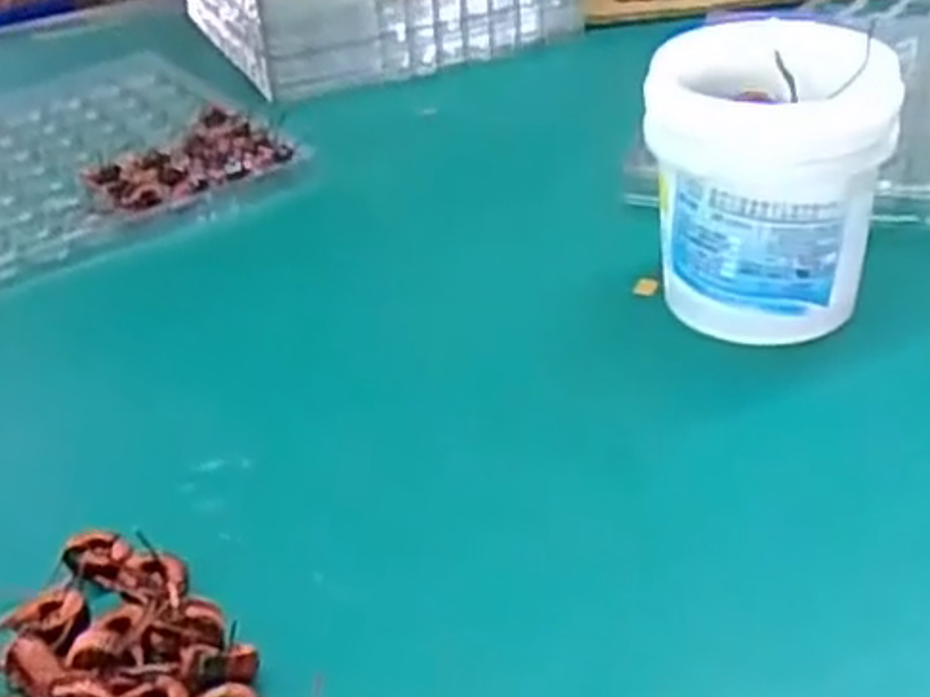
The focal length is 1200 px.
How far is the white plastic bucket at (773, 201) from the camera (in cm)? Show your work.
Opposite edges: (773, 17), (773, 346)
Physical size ≈ 17.8 cm
Apparent size = 346 − 17 = 329 px
Depth = focal length × physical size / apparent size = 1200 × 17.8 / 329 = 64.9 cm
